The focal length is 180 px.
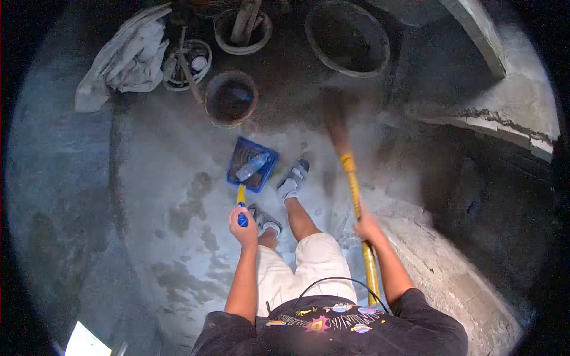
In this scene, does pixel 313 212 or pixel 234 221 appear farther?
pixel 313 212

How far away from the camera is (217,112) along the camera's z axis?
0.868m

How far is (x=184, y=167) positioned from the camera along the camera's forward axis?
105.8cm

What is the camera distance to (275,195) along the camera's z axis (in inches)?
46.59

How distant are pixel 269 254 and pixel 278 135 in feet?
2.260

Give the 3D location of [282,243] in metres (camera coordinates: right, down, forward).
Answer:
(-0.020, 0.477, 1.357)

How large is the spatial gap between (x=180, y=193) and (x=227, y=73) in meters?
0.833

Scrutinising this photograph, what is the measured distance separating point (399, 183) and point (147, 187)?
6.095ft

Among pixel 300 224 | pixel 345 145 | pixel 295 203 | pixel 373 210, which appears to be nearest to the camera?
pixel 300 224

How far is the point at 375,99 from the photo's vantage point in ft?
3.208

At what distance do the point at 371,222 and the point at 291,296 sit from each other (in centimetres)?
34.4

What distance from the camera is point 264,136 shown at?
1.061 metres

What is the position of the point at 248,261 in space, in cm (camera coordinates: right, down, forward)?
(-11.0, 24.0, 50.4)

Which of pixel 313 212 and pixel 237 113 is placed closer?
pixel 237 113

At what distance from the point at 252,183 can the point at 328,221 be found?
0.616 metres

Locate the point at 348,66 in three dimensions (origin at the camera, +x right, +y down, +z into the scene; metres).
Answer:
(0.397, -0.718, 0.926)

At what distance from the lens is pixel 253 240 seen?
0.538 m

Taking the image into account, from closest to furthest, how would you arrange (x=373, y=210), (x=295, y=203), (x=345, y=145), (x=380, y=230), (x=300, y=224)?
(x=380, y=230) → (x=300, y=224) → (x=295, y=203) → (x=345, y=145) → (x=373, y=210)

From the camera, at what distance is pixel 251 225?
0.544 m

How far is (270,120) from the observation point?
104.4 cm

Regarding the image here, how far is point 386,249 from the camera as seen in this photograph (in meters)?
0.444

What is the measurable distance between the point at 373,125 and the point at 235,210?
99.2cm

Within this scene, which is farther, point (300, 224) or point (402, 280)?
point (300, 224)
